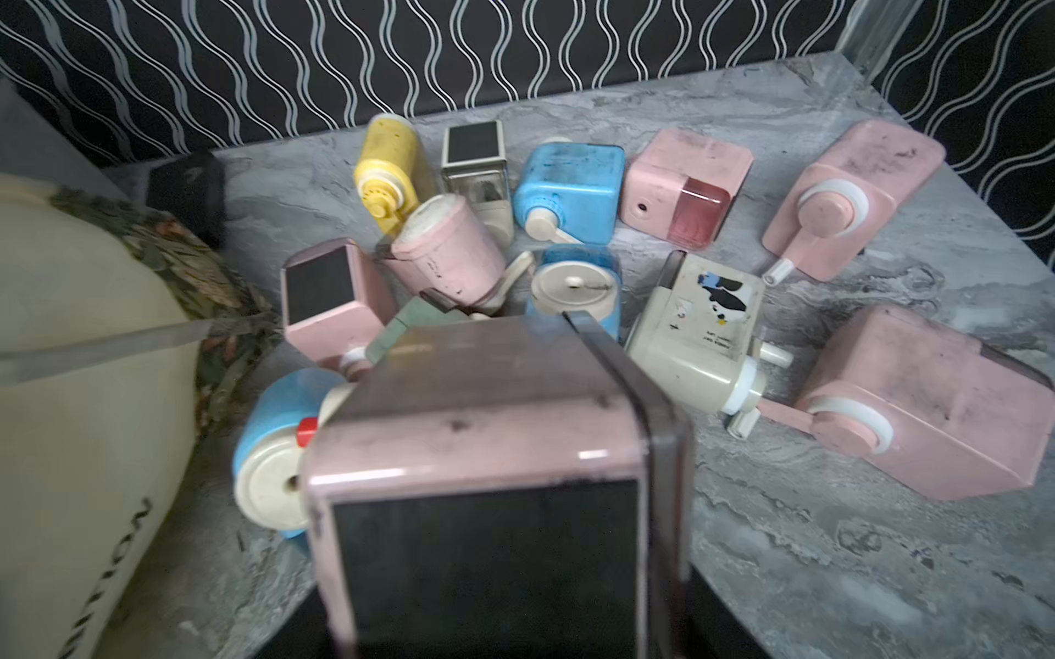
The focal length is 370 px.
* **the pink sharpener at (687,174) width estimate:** 7.8 cm
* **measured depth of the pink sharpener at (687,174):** 27.7 cm
